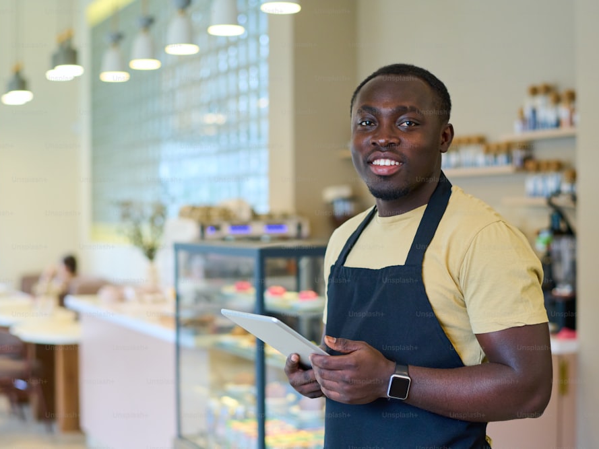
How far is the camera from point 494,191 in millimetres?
4356

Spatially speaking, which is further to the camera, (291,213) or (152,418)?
(291,213)

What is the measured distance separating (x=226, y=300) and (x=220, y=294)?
0.04m

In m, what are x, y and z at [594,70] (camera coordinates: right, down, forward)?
(1.12, -0.58, 2.74)

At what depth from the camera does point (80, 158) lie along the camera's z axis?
9.61 m

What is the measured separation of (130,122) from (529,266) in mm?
7374

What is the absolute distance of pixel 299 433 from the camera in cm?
291

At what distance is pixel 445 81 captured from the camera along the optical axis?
466cm

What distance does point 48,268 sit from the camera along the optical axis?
30.5 feet

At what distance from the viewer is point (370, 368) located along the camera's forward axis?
1.26 meters

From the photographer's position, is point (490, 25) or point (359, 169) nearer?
point (359, 169)

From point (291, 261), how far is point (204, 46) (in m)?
4.14

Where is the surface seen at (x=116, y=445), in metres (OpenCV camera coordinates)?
(-1.13, 1.36, 4.44)

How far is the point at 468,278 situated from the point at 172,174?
6.12m

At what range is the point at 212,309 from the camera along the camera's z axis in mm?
3314

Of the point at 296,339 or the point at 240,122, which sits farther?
the point at 240,122

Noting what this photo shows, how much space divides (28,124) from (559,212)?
760cm

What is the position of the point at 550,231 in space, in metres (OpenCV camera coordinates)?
(1.25, 0.04, 3.59)

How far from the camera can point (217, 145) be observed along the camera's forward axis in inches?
247

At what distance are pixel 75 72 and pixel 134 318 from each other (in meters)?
1.91

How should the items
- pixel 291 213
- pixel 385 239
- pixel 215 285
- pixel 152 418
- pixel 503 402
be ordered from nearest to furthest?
pixel 503 402 < pixel 385 239 < pixel 215 285 < pixel 152 418 < pixel 291 213

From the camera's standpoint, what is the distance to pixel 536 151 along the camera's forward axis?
4028mm

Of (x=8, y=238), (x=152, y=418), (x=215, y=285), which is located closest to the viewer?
(x=215, y=285)
